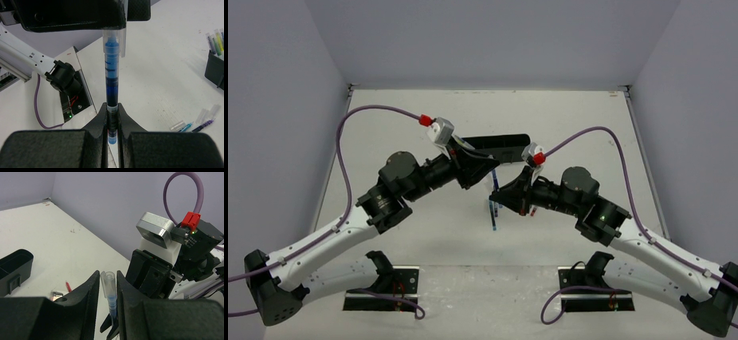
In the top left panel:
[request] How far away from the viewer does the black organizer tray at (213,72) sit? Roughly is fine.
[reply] 35 centimeters.
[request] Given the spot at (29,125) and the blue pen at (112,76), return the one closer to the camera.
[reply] The blue pen at (112,76).
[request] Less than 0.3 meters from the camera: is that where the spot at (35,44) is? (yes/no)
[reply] No.
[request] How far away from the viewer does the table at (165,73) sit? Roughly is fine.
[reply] 45 centimeters.
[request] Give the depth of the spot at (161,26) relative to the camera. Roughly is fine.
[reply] 57 centimeters.
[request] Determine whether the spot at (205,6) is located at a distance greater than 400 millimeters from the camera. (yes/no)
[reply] Yes.
